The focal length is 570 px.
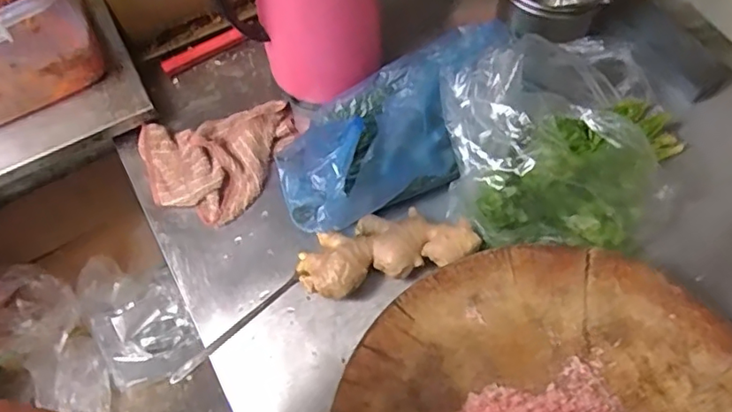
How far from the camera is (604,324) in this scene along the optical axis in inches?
20.77

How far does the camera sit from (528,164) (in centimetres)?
54.2

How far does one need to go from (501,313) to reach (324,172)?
0.691 ft

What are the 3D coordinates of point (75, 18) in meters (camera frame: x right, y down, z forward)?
(-0.316, -0.204, 0.623)

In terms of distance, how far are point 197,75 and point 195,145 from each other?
115 millimetres

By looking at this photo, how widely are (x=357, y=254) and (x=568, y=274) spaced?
20.7 cm

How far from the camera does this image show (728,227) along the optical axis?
2.347 ft

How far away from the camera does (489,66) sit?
59.1 cm

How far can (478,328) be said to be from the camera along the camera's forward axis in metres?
0.529

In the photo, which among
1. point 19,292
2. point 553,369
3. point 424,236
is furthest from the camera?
point 19,292

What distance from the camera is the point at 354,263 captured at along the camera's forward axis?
58.4 centimetres

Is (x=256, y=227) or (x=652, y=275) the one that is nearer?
(x=652, y=275)

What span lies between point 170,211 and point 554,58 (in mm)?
457

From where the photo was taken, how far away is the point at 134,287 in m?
1.186

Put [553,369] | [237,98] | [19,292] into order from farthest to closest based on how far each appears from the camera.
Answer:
[19,292]
[237,98]
[553,369]

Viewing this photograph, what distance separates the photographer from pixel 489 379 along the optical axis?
0.510m

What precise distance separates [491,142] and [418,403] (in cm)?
26.1

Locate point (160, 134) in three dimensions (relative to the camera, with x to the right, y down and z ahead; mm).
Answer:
(-237, -82, 660)

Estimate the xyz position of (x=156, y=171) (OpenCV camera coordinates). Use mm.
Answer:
(-240, -39, 654)

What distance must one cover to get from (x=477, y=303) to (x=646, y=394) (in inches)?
6.44

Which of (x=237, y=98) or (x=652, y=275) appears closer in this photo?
(x=652, y=275)

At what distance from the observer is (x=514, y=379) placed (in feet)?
1.665
